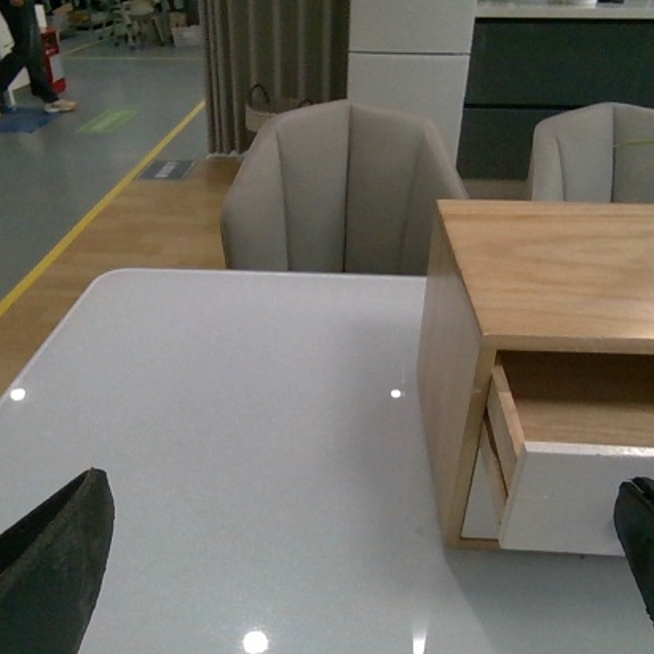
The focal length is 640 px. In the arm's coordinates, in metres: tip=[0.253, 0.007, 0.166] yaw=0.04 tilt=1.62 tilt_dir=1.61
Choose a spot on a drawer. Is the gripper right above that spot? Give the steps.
Drawer: pixel (571, 498)
Spot straight below the gripper: below the image
Offset right in the image ≈ 0.144 m
Offset up in the image ≈ 0.198 m
Image right, in the arm's axes = (cos(yaw), sin(yaw)) = (cos(0.04), sin(0.04)) = (0.999, 0.040)
Image up, in the arm's axes = (-sin(yaw), cos(yaw)) = (-0.040, 0.999)
Move = offset right × image right + offset up × image up = 0.144 × (0.999, 0.040) + 0.198 × (-0.040, 0.999) = (0.136, 0.204) m
Goal = tip + move = (0.253, 0.007) + (0.136, 0.204) = (0.389, 0.211) m
Distance to move = √(0.136² + 0.204²) = 0.245 m
Lined up (within 0.02 m)? 0.245 ≥ 0.02, so no
